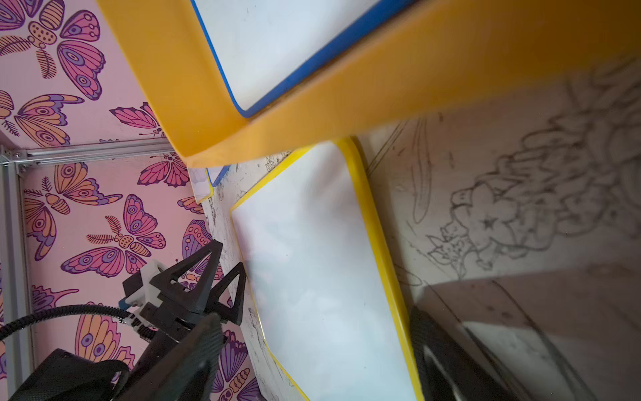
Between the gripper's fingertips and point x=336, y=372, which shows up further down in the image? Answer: point x=336, y=372
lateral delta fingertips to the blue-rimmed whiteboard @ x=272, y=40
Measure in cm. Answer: left 2.6
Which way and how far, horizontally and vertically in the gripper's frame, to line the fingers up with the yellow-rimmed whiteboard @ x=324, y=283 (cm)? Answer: right 0.5, then down 2.9
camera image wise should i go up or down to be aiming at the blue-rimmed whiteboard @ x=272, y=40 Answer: up
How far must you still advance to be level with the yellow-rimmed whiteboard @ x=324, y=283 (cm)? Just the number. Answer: 4.9
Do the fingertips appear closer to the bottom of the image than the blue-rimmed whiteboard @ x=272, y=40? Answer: yes
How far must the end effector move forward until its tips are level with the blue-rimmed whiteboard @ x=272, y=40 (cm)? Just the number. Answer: 9.0
